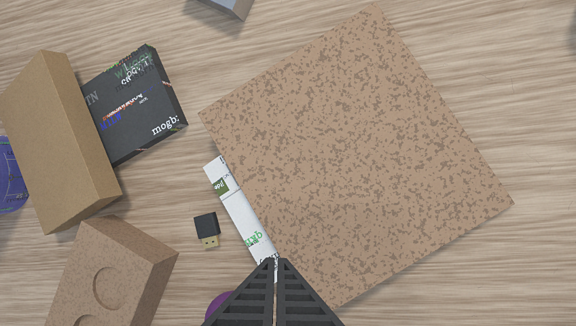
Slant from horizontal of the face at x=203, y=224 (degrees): 0
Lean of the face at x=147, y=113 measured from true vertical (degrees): 90
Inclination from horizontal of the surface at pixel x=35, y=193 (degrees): 12
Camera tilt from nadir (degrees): 16
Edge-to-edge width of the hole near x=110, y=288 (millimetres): 36
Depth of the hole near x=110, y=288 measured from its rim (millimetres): 3
